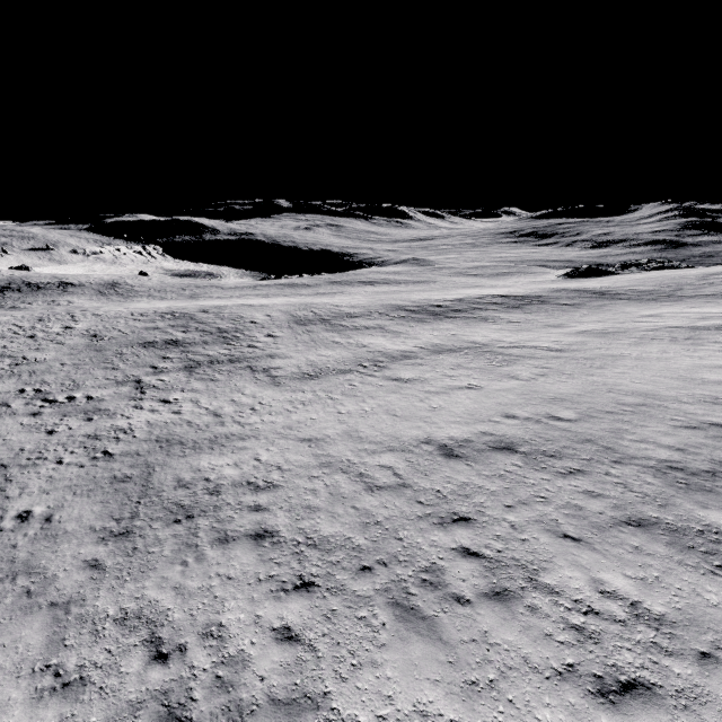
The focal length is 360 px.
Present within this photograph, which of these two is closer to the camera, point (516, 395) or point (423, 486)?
point (423, 486)

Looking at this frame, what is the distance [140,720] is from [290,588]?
2954mm

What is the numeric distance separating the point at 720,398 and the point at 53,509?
2434 cm

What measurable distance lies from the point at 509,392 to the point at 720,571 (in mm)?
10330

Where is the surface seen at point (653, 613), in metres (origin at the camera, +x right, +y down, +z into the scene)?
(5.24, 4.52, 6.46)

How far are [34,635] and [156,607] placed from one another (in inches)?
92.7

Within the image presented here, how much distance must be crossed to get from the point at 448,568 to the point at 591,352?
64.5ft

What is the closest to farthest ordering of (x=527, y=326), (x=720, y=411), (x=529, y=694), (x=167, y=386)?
(x=529, y=694)
(x=720, y=411)
(x=167, y=386)
(x=527, y=326)

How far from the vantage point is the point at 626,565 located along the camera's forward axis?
24.4ft

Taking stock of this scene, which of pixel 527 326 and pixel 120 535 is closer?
pixel 120 535

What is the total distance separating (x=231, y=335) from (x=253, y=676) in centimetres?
2882

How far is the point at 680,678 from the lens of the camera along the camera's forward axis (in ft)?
18.0

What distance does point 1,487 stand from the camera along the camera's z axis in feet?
42.7

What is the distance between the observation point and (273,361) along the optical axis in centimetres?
2550

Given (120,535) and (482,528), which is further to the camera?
(120,535)

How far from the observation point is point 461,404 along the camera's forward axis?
16.2 meters

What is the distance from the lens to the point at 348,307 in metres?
43.0

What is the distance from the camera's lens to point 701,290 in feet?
129

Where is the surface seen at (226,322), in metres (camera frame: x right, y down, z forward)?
(-13.62, -3.93, 36.47)

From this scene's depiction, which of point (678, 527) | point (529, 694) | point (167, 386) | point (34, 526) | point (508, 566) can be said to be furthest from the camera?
point (167, 386)

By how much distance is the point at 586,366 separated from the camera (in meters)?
19.8

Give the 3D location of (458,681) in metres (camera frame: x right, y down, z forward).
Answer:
(1.55, 5.11, 5.75)

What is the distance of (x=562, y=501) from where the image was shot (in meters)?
9.46
